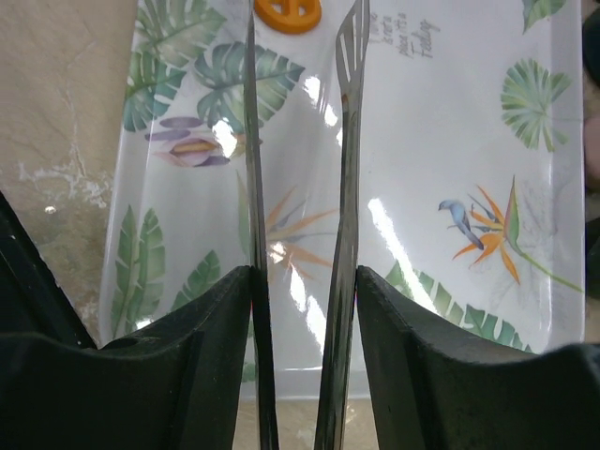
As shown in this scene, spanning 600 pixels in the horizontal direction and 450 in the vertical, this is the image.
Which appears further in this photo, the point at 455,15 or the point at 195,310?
the point at 455,15

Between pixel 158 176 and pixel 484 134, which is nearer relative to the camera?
pixel 158 176

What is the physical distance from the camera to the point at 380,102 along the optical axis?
24.0 centimetres

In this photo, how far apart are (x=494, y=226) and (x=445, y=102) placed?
93 millimetres

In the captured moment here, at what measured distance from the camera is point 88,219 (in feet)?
0.64

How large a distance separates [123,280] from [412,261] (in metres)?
0.17

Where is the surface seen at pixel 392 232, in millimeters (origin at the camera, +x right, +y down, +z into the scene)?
(54, 1, 235)

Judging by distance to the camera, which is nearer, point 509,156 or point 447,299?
point 447,299

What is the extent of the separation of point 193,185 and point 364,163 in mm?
105

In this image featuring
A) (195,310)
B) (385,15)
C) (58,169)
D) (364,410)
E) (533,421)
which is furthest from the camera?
(385,15)

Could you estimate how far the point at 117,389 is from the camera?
4.9cm

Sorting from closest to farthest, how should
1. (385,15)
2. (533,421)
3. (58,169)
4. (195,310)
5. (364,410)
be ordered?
(533,421) < (195,310) < (58,169) < (364,410) < (385,15)

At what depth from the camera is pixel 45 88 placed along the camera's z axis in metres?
0.20

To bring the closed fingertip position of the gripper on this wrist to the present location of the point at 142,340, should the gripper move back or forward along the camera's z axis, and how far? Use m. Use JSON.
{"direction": "back", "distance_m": 0.074}

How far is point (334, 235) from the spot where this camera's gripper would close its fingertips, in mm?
79

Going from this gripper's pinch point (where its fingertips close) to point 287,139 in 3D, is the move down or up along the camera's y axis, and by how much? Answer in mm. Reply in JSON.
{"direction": "up", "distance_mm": 73}

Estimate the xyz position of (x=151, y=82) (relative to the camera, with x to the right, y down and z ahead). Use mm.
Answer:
(-86, -82, 202)

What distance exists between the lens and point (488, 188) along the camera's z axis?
0.845 feet

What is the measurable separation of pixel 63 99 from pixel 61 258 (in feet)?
0.28

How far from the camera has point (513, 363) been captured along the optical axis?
43 millimetres

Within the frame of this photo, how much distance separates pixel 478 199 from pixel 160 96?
214 mm

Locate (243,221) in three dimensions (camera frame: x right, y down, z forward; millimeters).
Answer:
(-37, -5, 211)

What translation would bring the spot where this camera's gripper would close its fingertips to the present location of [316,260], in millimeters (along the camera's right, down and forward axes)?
(7, 0, 71)

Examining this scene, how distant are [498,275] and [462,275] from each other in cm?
2.9

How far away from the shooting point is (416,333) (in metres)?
0.08

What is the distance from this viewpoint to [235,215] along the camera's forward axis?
21.1cm

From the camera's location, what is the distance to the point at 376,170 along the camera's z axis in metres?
0.23
